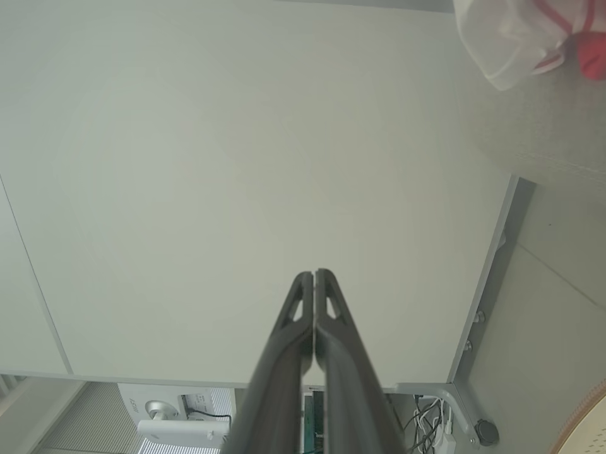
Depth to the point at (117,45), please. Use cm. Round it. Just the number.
63
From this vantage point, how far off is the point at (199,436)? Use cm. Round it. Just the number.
118
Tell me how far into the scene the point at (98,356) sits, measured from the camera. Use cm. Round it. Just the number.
90
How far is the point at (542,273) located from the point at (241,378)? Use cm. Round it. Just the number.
85
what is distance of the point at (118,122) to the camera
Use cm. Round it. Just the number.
68
